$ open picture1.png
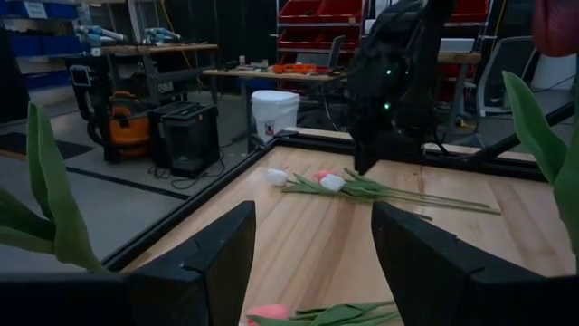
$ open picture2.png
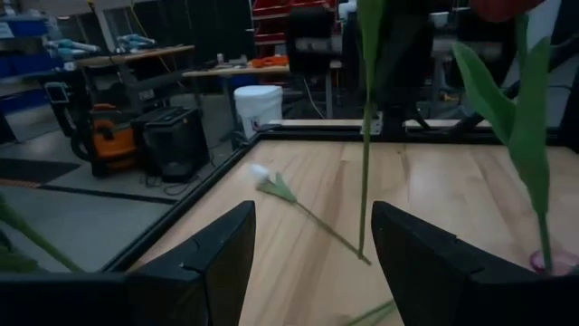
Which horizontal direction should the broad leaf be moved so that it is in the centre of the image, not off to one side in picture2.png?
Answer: Left
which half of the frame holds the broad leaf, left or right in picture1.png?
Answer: Right
